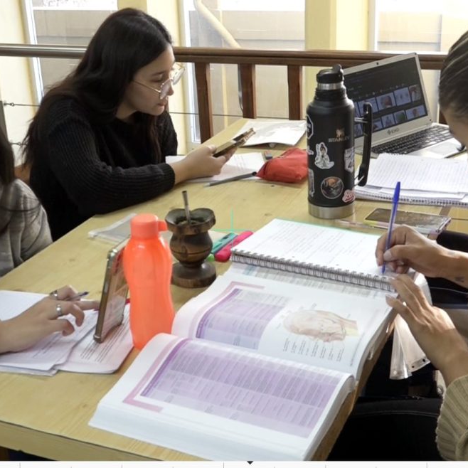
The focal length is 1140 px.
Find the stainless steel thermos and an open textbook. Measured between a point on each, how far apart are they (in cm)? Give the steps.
Stainless steel thermos: at (330, 148), depth ≈ 204.9 cm
Open textbook: at (252, 366), depth ≈ 159.0 cm
Difference in the image plane ≈ 37.1 cm
Depth difference = 204.9 − 159.0 = 45.9 cm
Total distance = √(difference in the image plane² + depth difference²) = √(37.1² + 45.9²) = 59.0 cm
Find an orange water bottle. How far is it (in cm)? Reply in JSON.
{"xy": [148, 279], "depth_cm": 164.6}
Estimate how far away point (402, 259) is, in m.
1.855
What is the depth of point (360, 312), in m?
1.722
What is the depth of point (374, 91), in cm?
264.5
